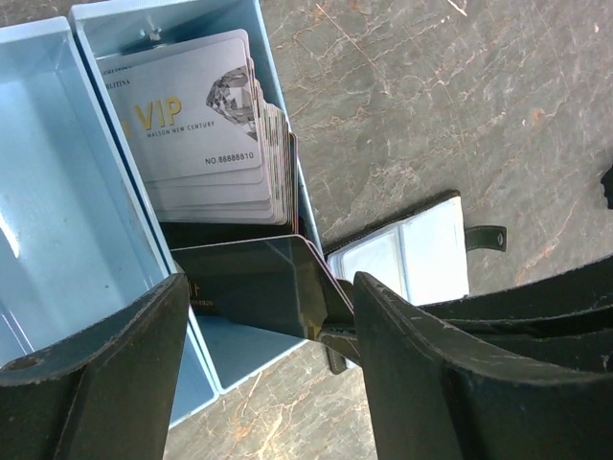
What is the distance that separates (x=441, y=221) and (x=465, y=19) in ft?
0.534

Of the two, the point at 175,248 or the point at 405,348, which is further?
the point at 175,248

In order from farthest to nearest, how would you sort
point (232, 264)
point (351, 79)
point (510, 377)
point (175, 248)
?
point (351, 79)
point (175, 248)
point (232, 264)
point (510, 377)

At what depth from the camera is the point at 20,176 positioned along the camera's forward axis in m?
0.191

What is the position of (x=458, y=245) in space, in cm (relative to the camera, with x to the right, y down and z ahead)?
(12.9, 1.4, 36.5)

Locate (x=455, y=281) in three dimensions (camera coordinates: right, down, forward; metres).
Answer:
(0.130, 0.045, 0.374)

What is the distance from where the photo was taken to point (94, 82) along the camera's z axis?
0.138 metres

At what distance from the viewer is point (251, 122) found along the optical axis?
176mm

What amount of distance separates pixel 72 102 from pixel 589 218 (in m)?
0.545

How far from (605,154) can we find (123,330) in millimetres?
573

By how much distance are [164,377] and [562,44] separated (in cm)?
47.2

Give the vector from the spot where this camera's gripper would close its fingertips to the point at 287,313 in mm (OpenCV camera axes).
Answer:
(4, 21, 49)

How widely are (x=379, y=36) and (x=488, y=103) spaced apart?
0.134m

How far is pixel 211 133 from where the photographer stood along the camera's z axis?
0.603 feet

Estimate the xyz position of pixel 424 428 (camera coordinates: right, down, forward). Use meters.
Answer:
(0.023, 0.039, 0.082)

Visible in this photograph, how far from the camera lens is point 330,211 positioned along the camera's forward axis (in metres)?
0.299

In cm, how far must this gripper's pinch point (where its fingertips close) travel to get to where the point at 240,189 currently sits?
5.7

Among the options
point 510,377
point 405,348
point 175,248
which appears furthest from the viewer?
point 175,248

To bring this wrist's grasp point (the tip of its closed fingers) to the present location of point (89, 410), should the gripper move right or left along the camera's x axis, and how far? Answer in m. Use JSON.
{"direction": "left", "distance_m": 0.023}

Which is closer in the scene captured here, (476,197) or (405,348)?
(405,348)

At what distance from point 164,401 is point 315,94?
21.8cm

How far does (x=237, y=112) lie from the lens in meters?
0.177

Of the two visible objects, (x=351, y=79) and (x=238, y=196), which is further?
(x=351, y=79)

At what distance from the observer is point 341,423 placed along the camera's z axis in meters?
0.342

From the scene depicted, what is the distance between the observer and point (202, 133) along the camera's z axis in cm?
18.5

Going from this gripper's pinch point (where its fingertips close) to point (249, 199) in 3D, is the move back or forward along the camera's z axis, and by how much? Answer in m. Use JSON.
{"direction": "forward", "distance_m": 0.040}

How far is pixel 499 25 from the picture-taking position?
0.363 metres
